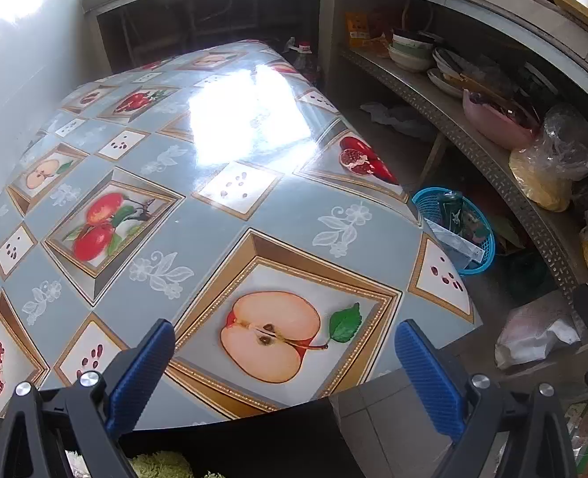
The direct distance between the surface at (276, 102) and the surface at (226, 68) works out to 8.0 in.
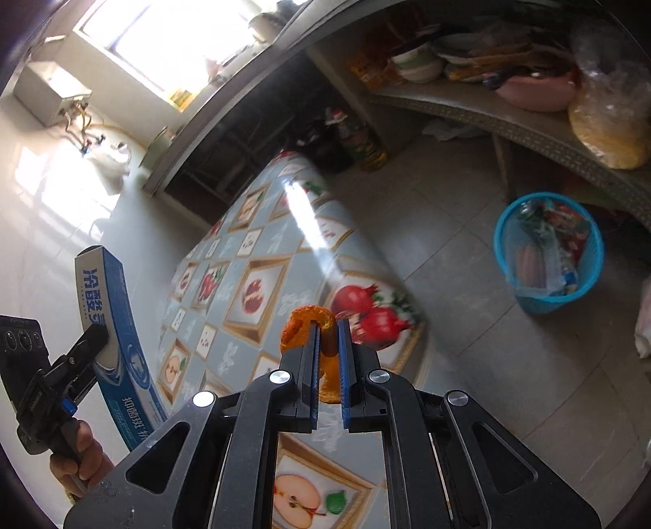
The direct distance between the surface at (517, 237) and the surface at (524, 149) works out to 20.5 in.
